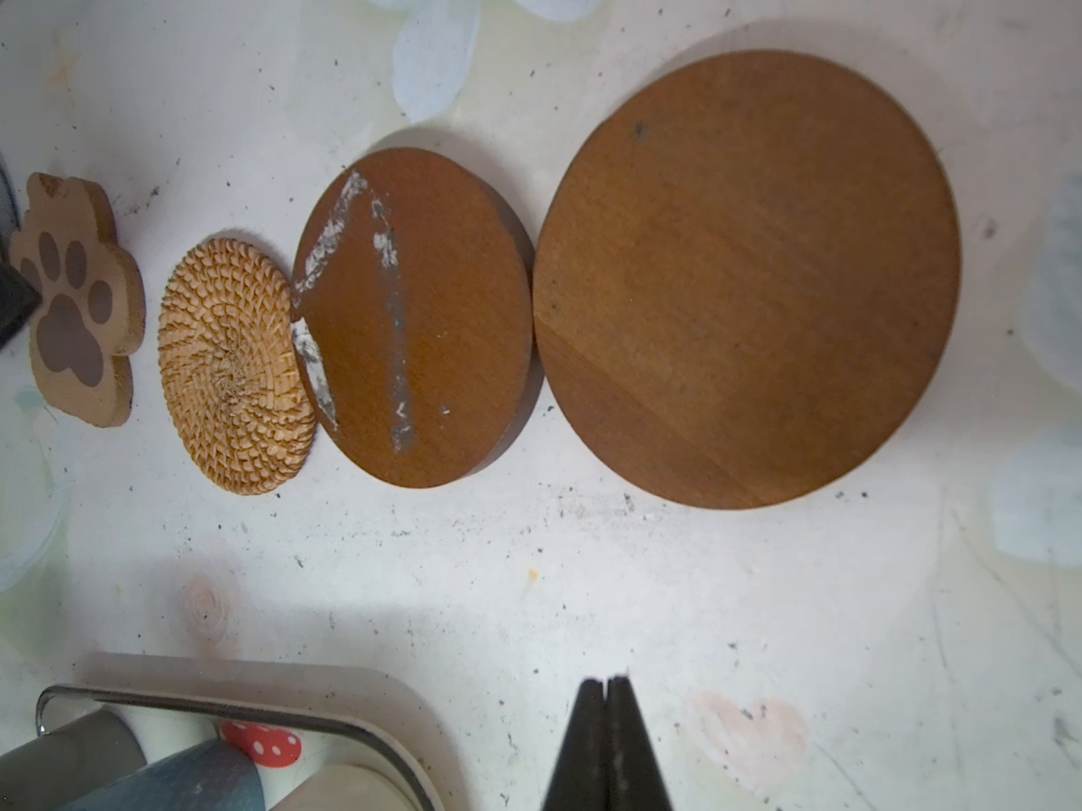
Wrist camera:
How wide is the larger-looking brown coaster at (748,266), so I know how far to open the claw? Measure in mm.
107
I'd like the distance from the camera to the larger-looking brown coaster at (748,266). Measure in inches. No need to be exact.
5
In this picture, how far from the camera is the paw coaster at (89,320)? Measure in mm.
246
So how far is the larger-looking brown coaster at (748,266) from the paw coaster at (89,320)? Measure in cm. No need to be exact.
33
